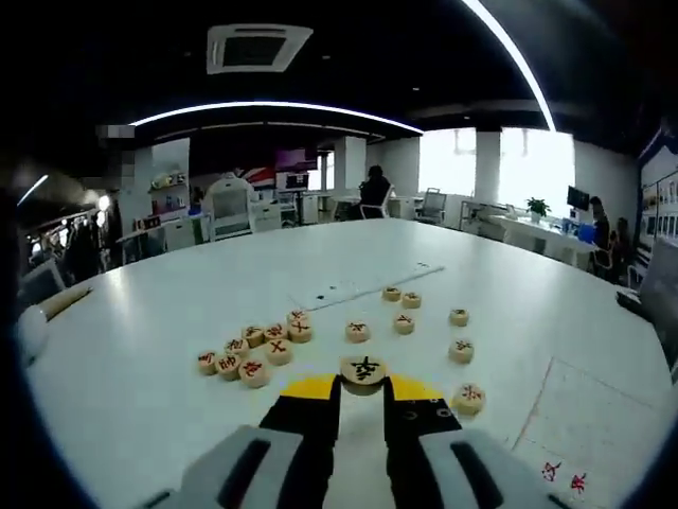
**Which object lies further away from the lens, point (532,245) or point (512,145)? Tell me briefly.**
Point (512,145).

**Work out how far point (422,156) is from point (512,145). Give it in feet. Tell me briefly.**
They're about 8.0 feet apart.

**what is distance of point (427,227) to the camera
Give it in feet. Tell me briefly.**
I'd say 2.9 feet.

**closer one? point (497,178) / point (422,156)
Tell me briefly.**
The nearer one is point (497,178).

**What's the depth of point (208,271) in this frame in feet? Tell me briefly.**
It's about 1.4 feet away.

